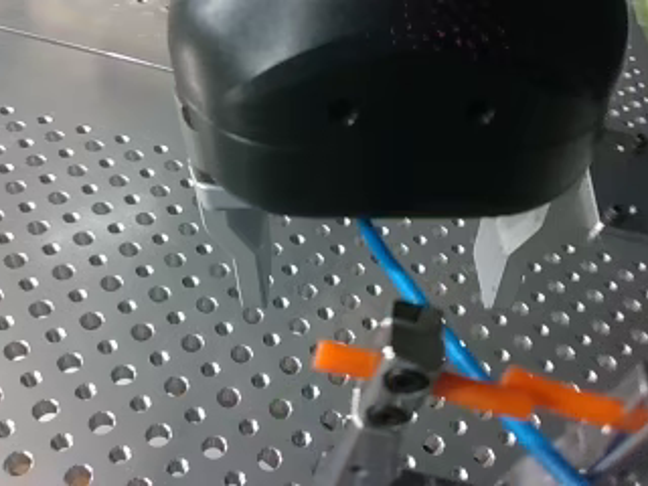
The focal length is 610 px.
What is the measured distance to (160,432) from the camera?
22.1cm

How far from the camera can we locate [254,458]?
0.712 ft

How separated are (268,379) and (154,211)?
0.332ft

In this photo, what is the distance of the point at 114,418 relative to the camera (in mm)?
218

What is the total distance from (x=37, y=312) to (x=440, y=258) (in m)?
0.18

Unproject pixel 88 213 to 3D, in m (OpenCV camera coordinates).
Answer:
(-0.107, -0.013, 0.281)

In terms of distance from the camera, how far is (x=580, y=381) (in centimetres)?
26.5

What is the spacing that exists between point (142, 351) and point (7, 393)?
0.05 meters

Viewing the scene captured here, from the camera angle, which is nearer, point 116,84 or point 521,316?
point 521,316

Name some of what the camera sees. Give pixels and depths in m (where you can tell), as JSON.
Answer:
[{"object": "fork clip", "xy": [414, 339], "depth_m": 0.057}, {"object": "blue cable", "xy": [395, 278]}]

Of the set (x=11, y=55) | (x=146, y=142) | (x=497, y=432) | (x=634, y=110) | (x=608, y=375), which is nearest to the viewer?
(x=497, y=432)

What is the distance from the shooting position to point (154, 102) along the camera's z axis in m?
0.34

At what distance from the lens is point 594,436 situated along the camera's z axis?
66 millimetres

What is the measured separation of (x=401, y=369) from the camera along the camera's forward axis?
5.7 centimetres

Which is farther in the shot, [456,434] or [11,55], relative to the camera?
[11,55]

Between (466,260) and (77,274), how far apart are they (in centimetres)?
18.0

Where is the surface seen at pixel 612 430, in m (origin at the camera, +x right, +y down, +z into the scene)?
(0.030, 0.019, 0.063)

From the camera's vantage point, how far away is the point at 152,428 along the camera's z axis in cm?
21.9
